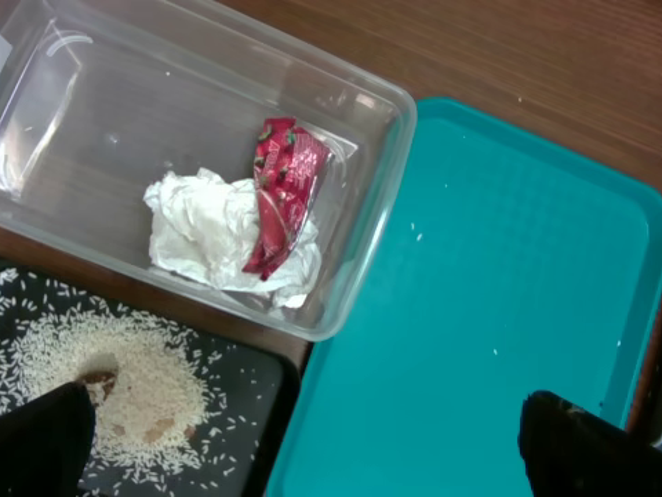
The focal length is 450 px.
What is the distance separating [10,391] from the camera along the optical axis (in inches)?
13.40

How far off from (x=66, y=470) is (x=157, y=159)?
33.0 cm

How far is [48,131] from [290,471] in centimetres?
35.1

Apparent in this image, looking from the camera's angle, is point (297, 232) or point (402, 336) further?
point (402, 336)

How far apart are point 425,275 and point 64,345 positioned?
313mm

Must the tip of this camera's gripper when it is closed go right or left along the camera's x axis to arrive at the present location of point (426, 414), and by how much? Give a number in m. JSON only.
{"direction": "right", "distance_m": 0.091}

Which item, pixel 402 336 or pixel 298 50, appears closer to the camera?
pixel 298 50

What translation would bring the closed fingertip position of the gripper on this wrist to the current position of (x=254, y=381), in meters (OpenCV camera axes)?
(-0.060, 0.080, 0.284)

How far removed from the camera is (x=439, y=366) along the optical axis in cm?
41.1

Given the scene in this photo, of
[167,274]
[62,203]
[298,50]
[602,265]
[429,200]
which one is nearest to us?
[298,50]

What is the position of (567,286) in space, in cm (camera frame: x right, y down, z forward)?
(22.7, 3.7, 44.1)

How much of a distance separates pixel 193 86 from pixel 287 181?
0.413 feet

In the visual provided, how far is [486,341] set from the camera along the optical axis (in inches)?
16.57

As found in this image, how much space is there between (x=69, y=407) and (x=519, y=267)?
0.417 metres

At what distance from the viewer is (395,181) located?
12.18 inches

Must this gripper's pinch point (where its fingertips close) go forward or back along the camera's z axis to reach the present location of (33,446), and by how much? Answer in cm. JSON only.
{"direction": "back", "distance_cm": 2.2}

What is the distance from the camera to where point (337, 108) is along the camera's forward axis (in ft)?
1.234

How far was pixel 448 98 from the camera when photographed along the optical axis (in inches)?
16.44

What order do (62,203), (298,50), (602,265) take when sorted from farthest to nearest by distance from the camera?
(602,265) → (62,203) → (298,50)

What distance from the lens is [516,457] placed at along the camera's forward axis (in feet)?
1.376

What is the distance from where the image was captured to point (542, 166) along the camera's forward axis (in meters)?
0.443

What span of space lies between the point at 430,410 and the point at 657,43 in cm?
44.7

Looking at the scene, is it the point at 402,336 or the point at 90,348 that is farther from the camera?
the point at 402,336

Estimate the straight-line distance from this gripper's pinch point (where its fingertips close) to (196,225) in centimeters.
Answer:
26.1

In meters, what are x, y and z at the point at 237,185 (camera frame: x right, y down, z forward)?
(-0.074, -0.050, 0.353)

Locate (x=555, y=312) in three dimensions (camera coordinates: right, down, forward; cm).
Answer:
(21.3, 6.1, 43.6)

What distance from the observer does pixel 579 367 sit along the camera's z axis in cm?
43.8
